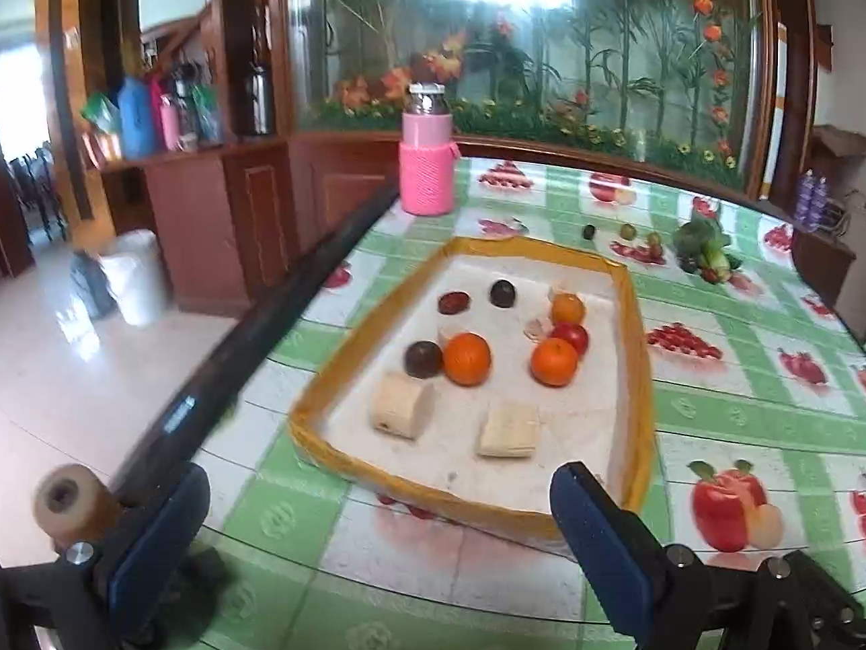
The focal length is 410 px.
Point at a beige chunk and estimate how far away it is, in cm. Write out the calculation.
Pixel: (401, 408)
Edge pixels: (394, 434), (411, 377)
Size in the image = √((411 - 394)² + (434 - 377)²) = 59 px
Actual size ≈ 3.4 cm
Depth = focal length × actual size / size in the image = 410 × 3.4 / 59 = 23.6 cm
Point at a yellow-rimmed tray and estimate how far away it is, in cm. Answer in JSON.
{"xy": [599, 420], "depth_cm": 24.8}
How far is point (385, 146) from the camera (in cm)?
129.1
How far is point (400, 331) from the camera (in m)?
0.333
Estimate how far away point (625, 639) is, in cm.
13.5
